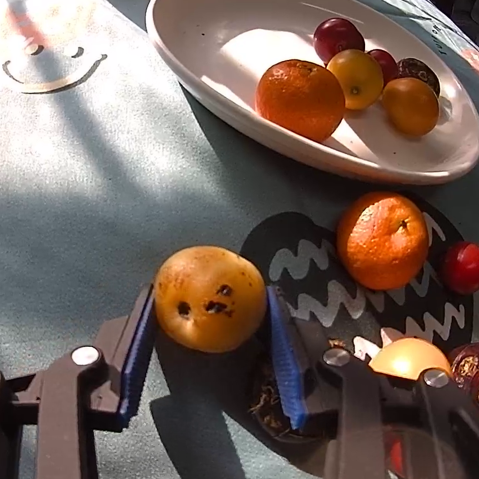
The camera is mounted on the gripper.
Query: To get to the red plum in this view, which way must the white oval plate seen at 209,19 slide, left or right?
Result: right
Query: Would carrying the white oval plate seen at 209,19 to the dark passion fruit seen at 478,375 move it farther from the camera or closer to the camera?
Result: closer
Query: Please state how far the spotted yellow fruit seen at 209,297 has to travel left/right, up/down and forward/back, in directions relative to the camera, to get to the dark passion fruit seen at 478,375. Use centimeters.
Result: 11.8 right, 4.7 down, 0.0 back
